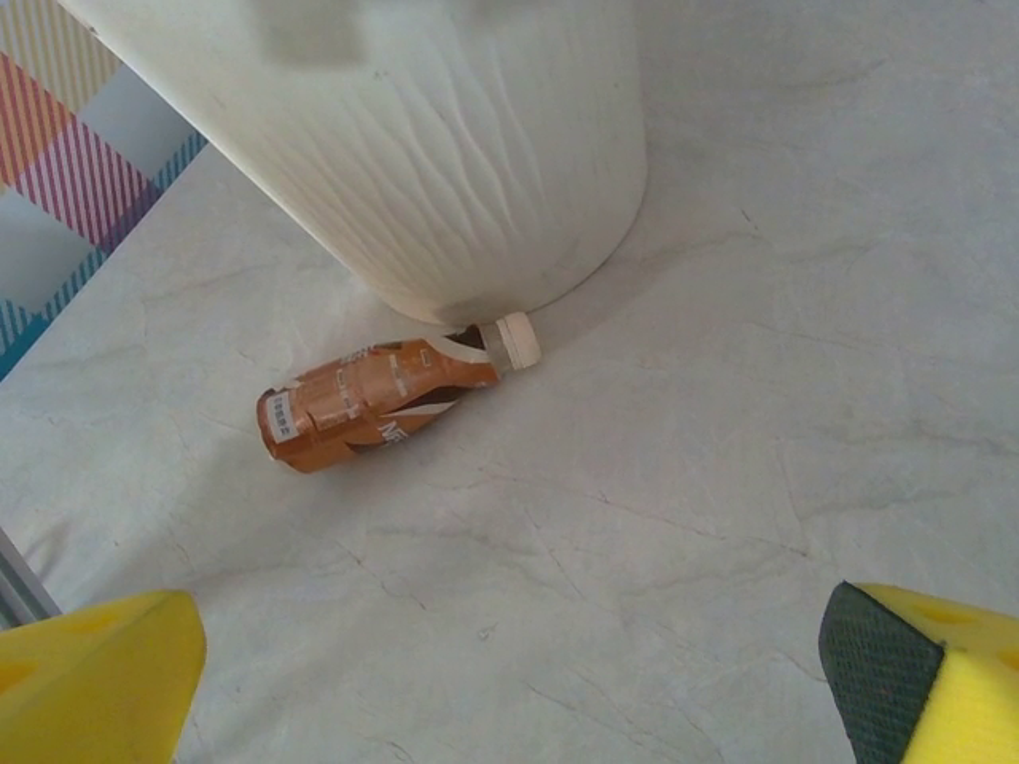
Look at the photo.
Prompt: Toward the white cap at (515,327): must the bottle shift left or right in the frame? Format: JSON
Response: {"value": "right"}

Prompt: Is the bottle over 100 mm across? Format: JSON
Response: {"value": false}

